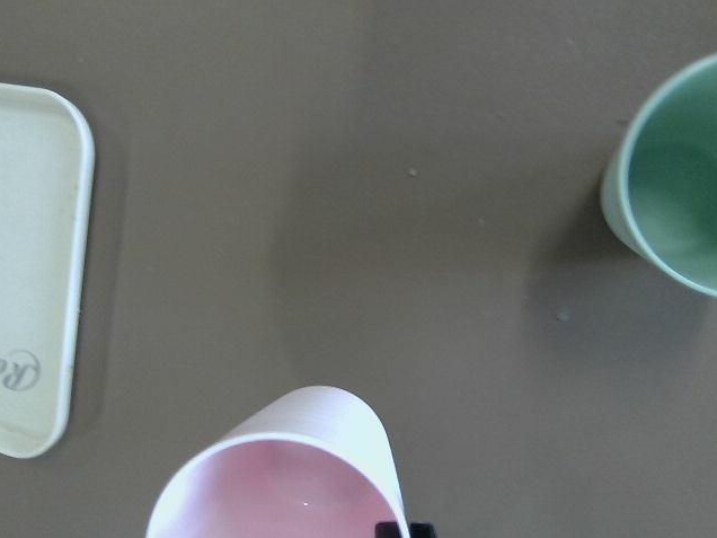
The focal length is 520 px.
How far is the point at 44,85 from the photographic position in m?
0.307

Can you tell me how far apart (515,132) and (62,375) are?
11.48 inches

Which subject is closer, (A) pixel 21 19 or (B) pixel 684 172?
(B) pixel 684 172

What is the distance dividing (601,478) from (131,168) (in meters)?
0.296

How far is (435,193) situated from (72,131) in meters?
0.213

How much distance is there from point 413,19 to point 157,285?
7.81 inches

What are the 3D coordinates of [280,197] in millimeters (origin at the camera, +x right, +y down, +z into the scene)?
(-42, -38, 277)

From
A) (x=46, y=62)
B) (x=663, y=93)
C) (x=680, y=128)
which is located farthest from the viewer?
(x=46, y=62)

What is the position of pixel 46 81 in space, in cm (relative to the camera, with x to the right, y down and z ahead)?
(-18.4, -11.0, 30.6)

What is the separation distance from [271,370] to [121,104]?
173 millimetres

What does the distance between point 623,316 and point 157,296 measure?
24.6 cm

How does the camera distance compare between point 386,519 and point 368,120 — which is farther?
point 368,120

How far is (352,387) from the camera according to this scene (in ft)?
0.903

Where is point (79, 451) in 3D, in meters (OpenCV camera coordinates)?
(-0.171, 0.112, 0.320)

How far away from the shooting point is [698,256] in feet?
0.745

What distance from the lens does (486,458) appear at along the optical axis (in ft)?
0.857

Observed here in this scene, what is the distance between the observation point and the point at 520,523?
0.851ft

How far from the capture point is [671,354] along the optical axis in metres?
0.238

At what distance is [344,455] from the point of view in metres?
0.166

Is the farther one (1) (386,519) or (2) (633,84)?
(2) (633,84)

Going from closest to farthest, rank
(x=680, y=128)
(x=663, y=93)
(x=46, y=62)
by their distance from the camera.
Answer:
1. (x=663, y=93)
2. (x=680, y=128)
3. (x=46, y=62)

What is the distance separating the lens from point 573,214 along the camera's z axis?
0.799ft

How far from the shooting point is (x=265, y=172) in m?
0.278
